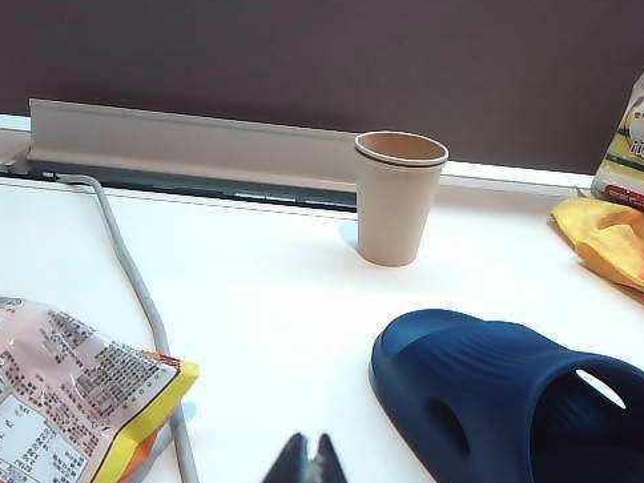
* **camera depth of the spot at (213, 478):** 31 centimeters
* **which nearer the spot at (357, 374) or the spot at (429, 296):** the spot at (357, 374)
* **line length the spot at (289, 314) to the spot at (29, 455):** 22 centimeters
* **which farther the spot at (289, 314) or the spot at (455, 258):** the spot at (455, 258)
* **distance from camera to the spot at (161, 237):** 53 centimeters
